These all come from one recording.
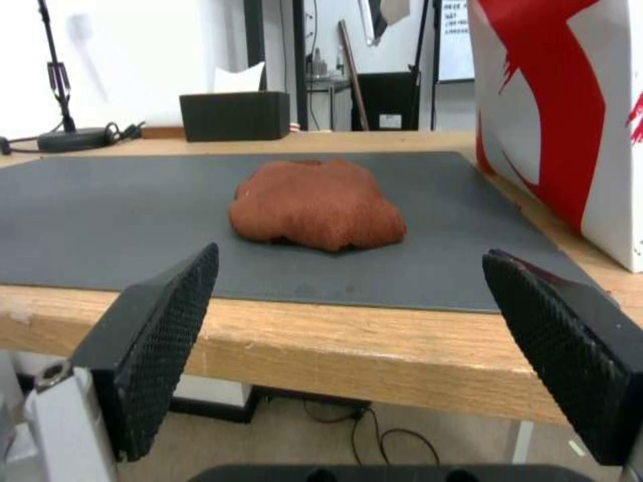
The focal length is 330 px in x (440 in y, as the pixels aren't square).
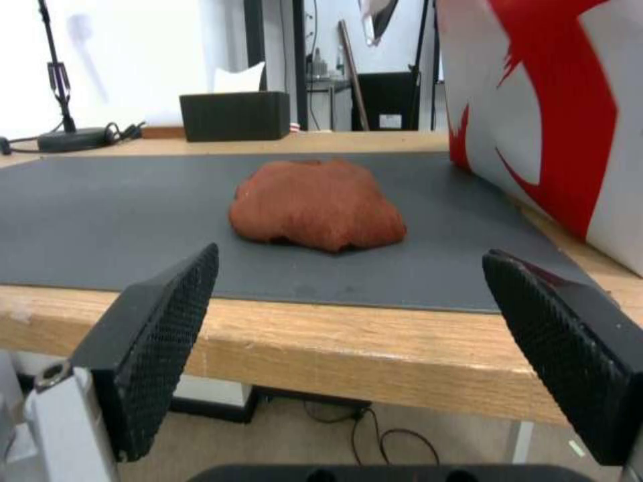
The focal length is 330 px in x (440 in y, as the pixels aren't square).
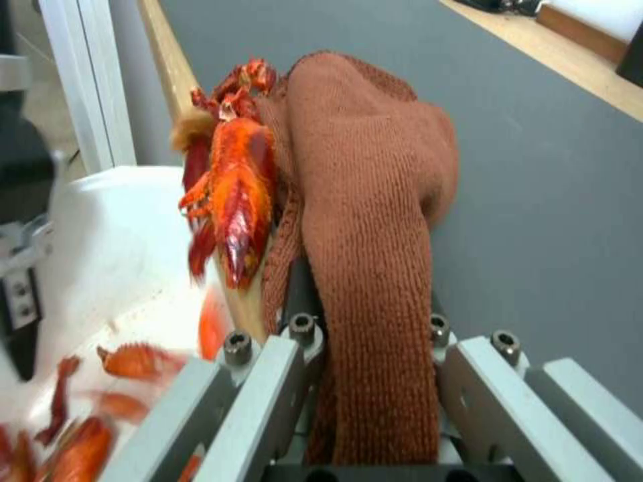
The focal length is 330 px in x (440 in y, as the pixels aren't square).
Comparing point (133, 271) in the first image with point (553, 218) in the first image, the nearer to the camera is point (133, 271) in the first image.
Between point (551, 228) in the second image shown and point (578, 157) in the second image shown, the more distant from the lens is point (551, 228) in the second image shown.
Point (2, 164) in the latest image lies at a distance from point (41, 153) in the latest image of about 2 cm.
